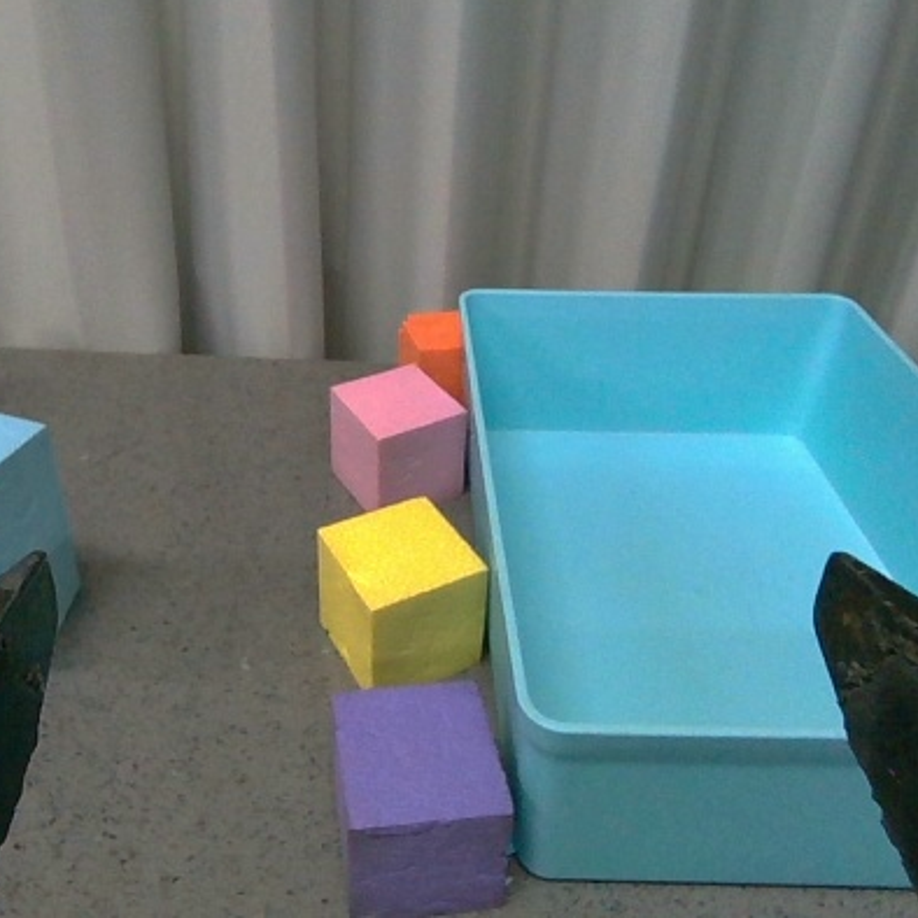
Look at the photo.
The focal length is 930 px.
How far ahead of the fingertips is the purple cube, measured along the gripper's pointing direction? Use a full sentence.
For the fingertips to be even with the purple cube, the arm must advance 12.9 cm.
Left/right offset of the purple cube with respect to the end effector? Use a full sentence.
Measured sideways from the fingers, the position of the purple cube is 1.9 cm to the right.
